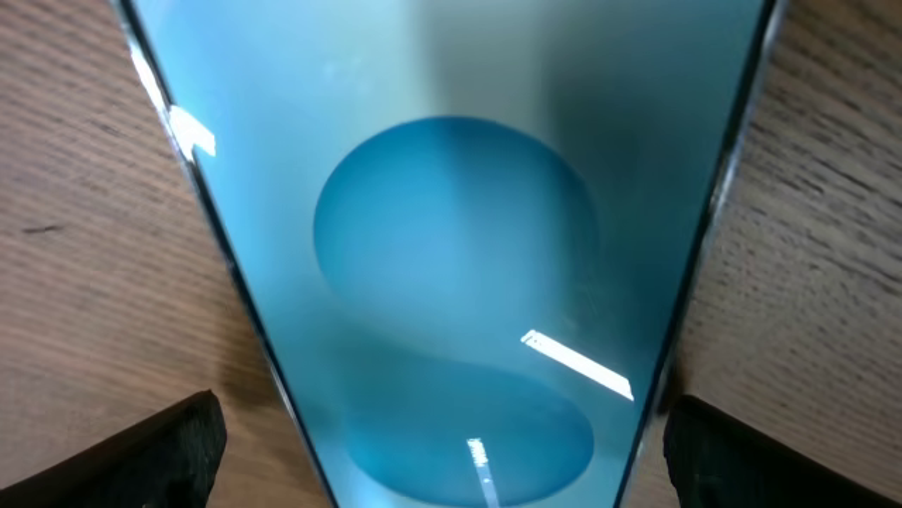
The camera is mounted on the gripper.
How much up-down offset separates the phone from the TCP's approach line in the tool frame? 0.056 m up.
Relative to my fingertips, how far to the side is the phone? 0.002 m to the right.
